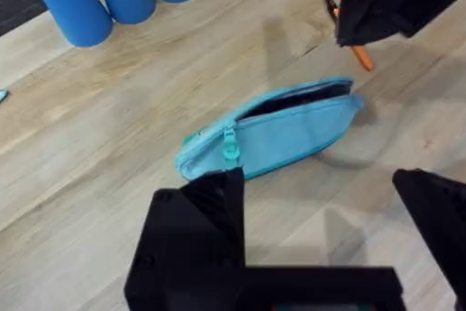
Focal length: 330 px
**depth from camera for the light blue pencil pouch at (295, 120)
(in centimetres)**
36.4

